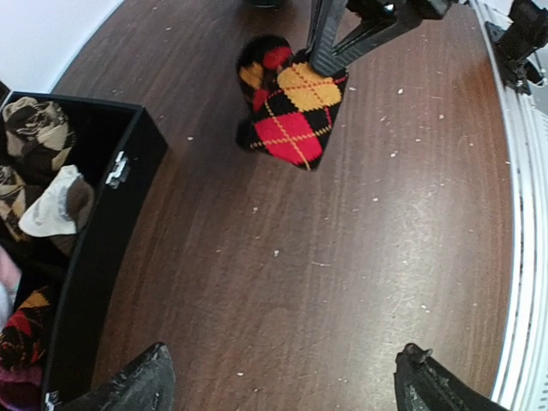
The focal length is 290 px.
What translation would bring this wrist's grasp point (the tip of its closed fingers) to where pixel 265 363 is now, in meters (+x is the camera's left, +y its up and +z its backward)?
(0.016, -0.086, -0.150)

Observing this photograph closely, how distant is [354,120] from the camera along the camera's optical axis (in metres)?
0.321

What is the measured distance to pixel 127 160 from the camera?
0.751ft

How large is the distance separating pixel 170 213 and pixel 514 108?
53.1cm

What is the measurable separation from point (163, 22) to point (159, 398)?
1.630 ft

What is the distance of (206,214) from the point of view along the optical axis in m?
0.282

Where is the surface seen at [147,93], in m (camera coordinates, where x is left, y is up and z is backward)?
(0.174, 0.156, -0.326)

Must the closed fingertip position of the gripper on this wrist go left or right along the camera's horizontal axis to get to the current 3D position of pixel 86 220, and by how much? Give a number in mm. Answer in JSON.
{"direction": "left", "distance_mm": 155}

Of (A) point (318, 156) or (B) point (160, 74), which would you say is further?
(B) point (160, 74)

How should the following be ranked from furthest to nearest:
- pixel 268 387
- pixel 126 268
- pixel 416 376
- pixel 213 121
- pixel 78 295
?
pixel 213 121
pixel 126 268
pixel 268 387
pixel 78 295
pixel 416 376

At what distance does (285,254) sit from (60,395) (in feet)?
0.856

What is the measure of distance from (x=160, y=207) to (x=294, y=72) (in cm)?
19.4

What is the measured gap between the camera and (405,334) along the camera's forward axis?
0.830ft

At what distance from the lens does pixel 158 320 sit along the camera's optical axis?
0.822 ft

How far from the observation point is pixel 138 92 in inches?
12.85

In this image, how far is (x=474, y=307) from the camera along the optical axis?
0.854 ft

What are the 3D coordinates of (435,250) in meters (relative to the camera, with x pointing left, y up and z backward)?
(-0.165, -0.039, -0.278)

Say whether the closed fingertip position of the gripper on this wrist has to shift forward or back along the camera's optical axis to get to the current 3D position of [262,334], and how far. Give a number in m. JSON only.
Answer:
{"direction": "forward", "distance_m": 0.158}

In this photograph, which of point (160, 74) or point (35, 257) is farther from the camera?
point (160, 74)

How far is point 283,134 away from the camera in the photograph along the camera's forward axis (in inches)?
7.31

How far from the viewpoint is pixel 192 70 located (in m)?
0.337

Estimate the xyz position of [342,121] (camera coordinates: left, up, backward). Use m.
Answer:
(-0.071, 0.108, -0.320)

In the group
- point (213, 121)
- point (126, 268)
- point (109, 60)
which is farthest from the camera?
point (109, 60)

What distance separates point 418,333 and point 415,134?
0.229 meters

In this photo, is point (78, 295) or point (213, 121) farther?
point (213, 121)

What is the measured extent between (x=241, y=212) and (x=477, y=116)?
357 mm

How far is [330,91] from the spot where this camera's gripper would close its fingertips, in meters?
0.159
